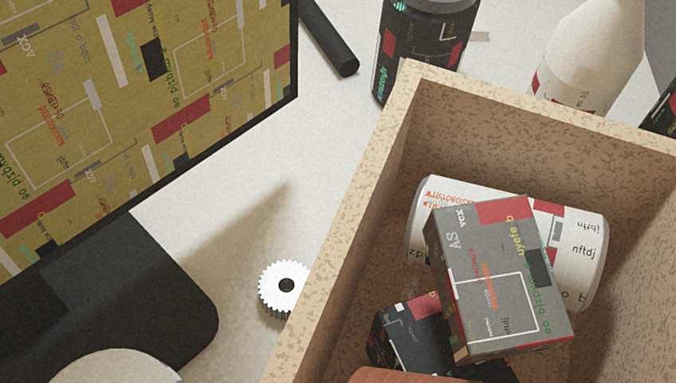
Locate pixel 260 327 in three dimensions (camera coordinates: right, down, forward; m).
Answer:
(-0.060, 0.106, 0.453)

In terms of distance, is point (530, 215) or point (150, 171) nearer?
point (530, 215)

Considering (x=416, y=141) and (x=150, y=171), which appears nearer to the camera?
(x=150, y=171)

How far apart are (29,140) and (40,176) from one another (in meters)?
0.029

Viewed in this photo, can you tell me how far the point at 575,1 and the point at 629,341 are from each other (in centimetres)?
49.0

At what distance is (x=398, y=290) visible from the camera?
47.5 cm

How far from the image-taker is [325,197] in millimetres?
525

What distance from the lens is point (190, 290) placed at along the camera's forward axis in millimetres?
456

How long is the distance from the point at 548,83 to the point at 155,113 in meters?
0.298

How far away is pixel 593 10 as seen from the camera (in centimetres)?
41.4

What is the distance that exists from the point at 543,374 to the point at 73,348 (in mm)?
351

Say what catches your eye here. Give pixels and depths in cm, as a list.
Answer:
- box (494, 280): 31.4 cm
- gear (279, 282): 45.7 cm

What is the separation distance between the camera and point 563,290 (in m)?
0.359

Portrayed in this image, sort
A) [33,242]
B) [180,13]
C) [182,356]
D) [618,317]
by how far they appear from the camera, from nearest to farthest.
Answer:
[180,13] → [33,242] → [618,317] → [182,356]

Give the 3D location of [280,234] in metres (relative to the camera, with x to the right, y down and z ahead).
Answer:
(-0.050, 0.037, 0.501)

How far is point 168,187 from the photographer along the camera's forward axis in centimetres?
52.1

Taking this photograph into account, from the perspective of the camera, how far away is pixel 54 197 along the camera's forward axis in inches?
13.41

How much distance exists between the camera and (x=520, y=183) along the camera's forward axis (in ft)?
1.386
